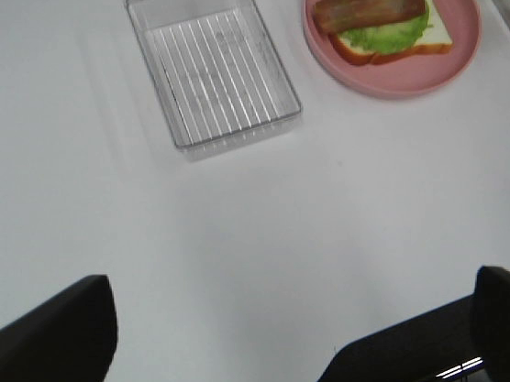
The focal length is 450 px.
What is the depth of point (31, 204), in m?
0.447
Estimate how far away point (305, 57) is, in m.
0.531
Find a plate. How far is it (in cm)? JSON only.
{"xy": [413, 75], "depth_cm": 52.9}
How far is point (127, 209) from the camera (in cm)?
45.4
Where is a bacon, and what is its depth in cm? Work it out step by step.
Location: (337, 15)
Edge pixels: (314, 18), (424, 0)
Size in the image = √((424 − 314)² + (18 − 0)²) = 111 px
Actual size ≈ 13.0 cm
Distance from the camera = focal length × actual size ÷ size in the image = 450 × 13.0 ÷ 111 = 52.7 cm
